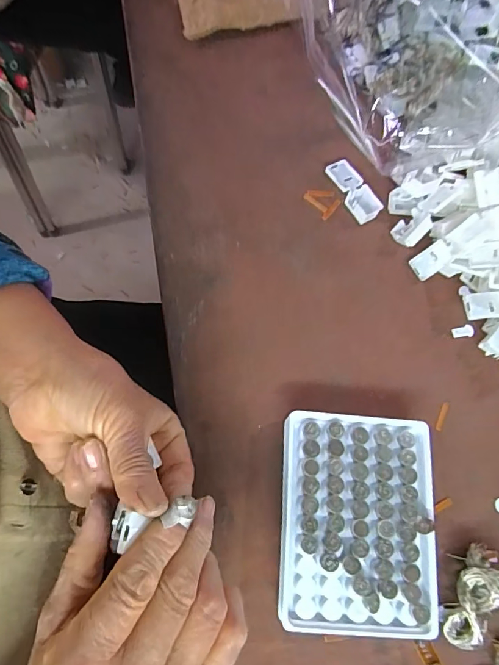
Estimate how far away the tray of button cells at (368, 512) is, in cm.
27.9
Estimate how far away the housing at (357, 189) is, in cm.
34.8
